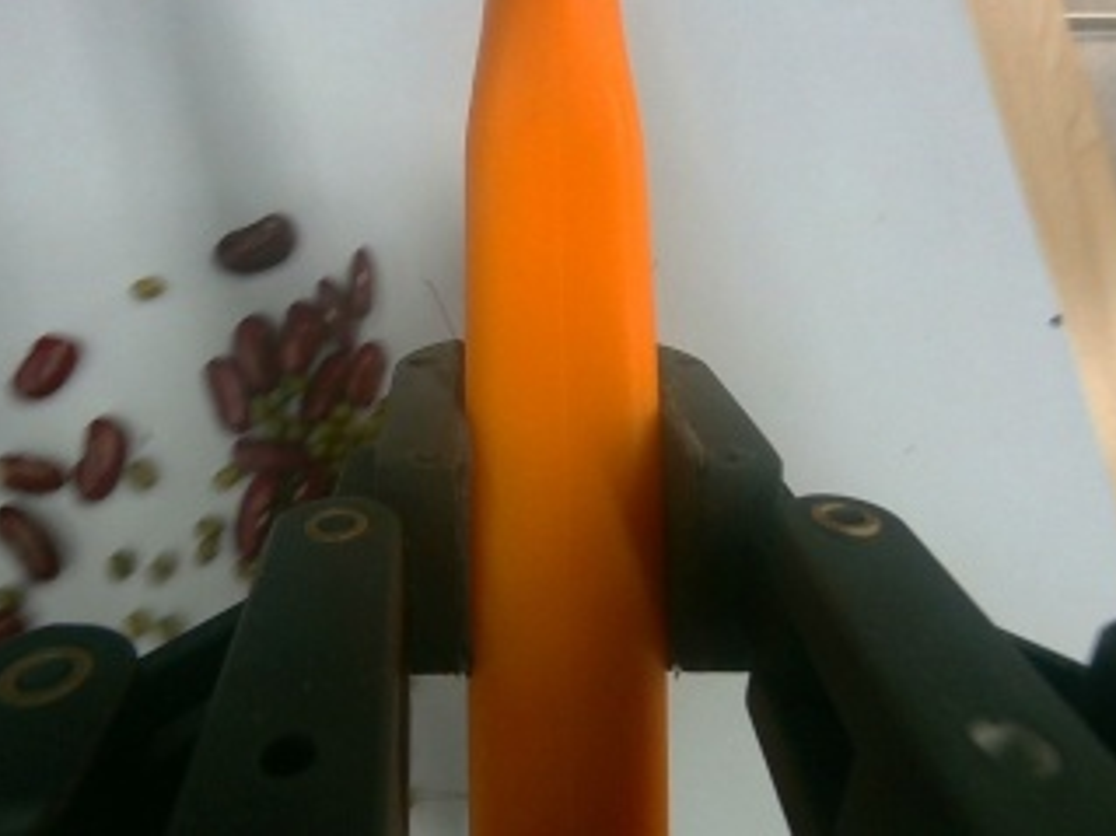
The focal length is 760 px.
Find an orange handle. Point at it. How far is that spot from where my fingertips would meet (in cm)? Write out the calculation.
Where the fingertips would meet: pixel (548, 460), depth ≈ 11.2 cm
Orange handle: pixel (558, 351), depth ≈ 7.8 cm
Ahead = object depth − fingertip depth = 7.8 − 11.2 = -3.4 cm
Right of the fingertips ≈ -0.2 cm
Down from the fingertips ≈ -1.3 cm
Straight-line distance = √(ahead² + right² + down²) = √((-3.4)² + (-0.2)² + (-1.3)²) = 3.6 cm
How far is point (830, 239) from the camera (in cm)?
22.5
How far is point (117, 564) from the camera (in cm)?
13.9
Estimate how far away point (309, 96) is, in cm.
16.7
